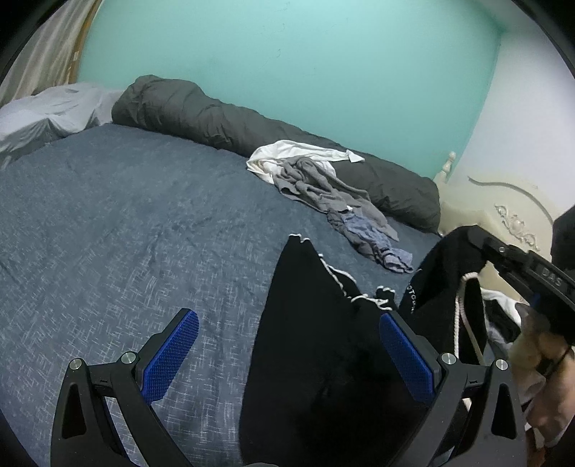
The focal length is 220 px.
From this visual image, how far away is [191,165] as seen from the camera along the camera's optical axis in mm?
627

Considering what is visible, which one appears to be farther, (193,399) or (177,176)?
(177,176)

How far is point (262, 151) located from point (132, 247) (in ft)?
2.060

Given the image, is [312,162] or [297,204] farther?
[312,162]

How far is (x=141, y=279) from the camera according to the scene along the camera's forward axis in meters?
0.260

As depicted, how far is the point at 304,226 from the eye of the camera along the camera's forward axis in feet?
1.995

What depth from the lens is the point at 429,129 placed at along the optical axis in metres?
1.095

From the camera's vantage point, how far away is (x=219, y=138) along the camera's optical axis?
806 mm

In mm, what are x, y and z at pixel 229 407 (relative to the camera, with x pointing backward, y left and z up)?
(-191, 66, -184)

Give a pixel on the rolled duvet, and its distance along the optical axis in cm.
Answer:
(223,119), 79.4 cm

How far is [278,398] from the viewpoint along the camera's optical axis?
0.211 meters

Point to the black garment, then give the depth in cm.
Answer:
[323, 345], 28.6 cm

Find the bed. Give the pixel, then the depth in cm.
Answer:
[126,223], 32.3 cm

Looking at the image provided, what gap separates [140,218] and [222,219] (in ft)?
0.591

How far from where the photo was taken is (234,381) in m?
0.222

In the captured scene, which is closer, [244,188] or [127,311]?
[127,311]

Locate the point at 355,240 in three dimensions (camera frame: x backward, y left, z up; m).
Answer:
(-0.643, -0.199, 0.010)

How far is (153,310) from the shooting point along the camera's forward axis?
0.237 metres

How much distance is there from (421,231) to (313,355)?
1126 mm

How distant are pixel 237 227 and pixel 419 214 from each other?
1.015 metres
